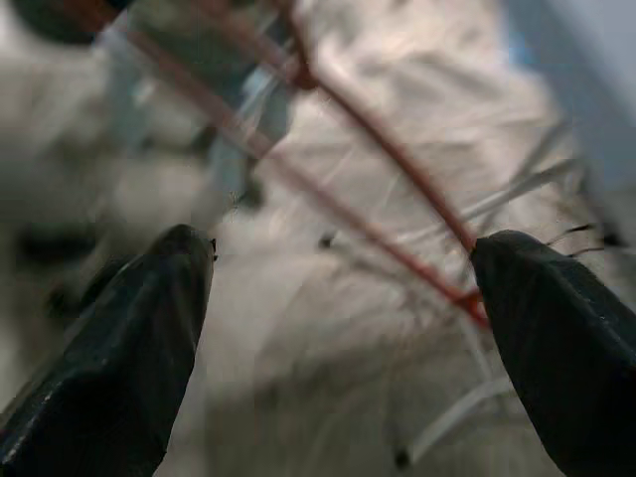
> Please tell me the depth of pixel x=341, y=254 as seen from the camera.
95.4 centimeters.
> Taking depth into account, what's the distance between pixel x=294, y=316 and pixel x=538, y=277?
82.5 centimeters.
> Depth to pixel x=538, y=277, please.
7.4 centimeters.
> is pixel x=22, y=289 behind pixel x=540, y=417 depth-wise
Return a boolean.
True
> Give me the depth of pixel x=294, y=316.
87.6 centimeters.
